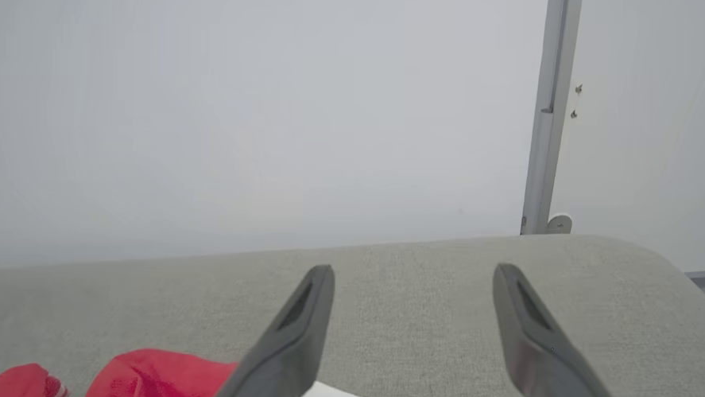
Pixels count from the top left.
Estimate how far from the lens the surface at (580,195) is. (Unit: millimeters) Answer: 661
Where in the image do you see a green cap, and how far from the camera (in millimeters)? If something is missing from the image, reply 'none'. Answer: none
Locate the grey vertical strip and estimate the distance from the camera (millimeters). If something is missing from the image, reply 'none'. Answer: (556,82), 555 mm
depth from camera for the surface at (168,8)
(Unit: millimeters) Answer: 500
